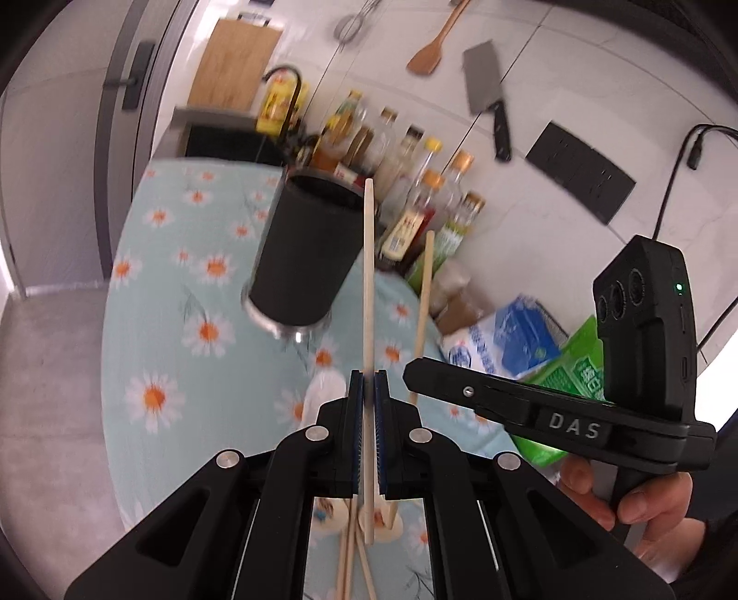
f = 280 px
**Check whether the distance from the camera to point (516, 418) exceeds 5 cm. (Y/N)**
Y

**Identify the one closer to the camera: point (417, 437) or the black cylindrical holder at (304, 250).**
Point (417, 437)

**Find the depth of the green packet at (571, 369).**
12.4 in

